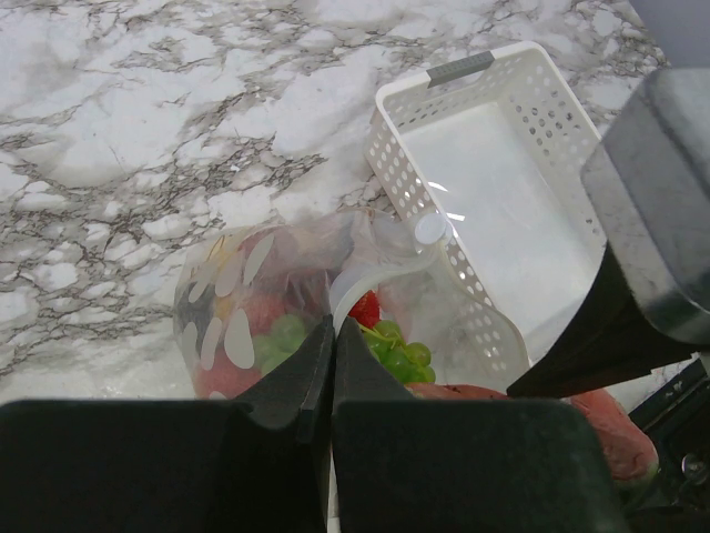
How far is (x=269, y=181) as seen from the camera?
1.376 feet

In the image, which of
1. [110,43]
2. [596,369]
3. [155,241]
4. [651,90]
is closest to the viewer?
[651,90]

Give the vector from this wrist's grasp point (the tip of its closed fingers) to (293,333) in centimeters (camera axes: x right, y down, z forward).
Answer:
(-2.8, 1.4, 8.5)

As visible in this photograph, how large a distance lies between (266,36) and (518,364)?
417 millimetres

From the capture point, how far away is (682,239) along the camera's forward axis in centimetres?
6.3

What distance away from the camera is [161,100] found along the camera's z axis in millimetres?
414

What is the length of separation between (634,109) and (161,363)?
364 millimetres

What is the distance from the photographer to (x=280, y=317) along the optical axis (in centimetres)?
23.8

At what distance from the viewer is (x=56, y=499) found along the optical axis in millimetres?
29

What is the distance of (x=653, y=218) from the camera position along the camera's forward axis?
0.068 metres

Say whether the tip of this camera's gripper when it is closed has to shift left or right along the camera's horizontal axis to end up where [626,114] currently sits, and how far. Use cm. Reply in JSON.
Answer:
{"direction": "right", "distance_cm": 5.2}

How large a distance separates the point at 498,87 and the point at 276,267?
1.229ft

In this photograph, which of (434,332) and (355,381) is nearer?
(355,381)

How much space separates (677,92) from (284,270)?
204 millimetres

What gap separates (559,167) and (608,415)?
349 millimetres

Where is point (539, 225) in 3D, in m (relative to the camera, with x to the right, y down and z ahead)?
(0.203, -0.052, 0.486)

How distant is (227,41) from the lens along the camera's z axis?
1.476 feet

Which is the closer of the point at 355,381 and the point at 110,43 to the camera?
the point at 355,381

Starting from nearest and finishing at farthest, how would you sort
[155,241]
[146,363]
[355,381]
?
[355,381] → [146,363] → [155,241]

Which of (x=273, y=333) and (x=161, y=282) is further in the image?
(x=161, y=282)

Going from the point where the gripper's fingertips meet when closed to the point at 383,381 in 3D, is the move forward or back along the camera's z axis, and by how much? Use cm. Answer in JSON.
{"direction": "back", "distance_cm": 6.0}

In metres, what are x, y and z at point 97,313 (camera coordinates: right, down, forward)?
(-0.213, 0.034, 0.351)

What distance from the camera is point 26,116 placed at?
378 millimetres

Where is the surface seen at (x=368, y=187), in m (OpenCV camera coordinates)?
(0.010, -0.087, 0.445)

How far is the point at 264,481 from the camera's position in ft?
0.157

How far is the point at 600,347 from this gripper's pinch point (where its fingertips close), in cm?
9.6

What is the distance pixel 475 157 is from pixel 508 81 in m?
0.092
